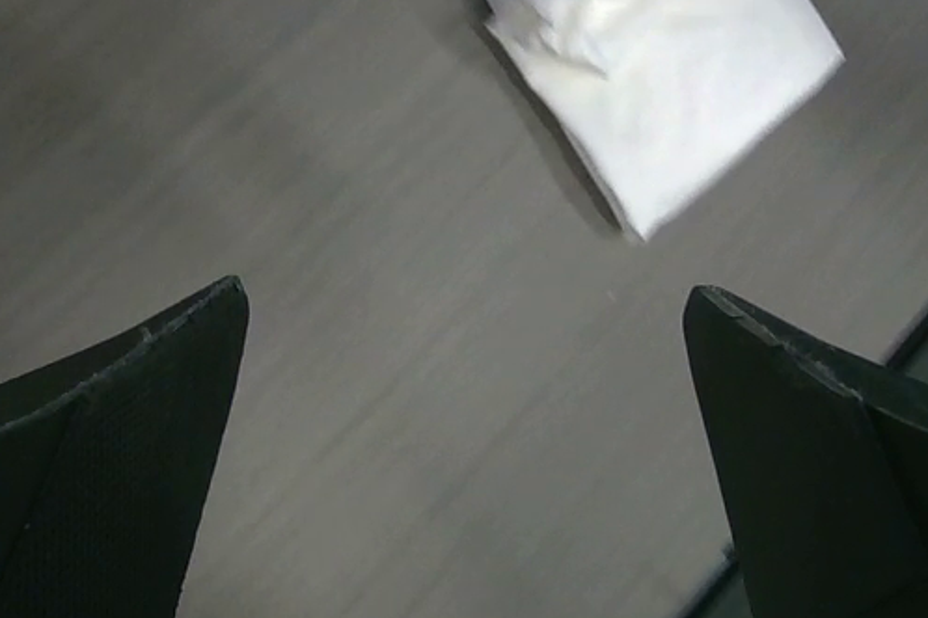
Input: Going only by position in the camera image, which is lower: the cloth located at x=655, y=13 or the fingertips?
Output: The fingertips.
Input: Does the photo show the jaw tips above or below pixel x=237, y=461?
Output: Above.
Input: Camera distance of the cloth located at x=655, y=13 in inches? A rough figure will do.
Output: Approx. 14 inches.
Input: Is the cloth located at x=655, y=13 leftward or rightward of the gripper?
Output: Right.
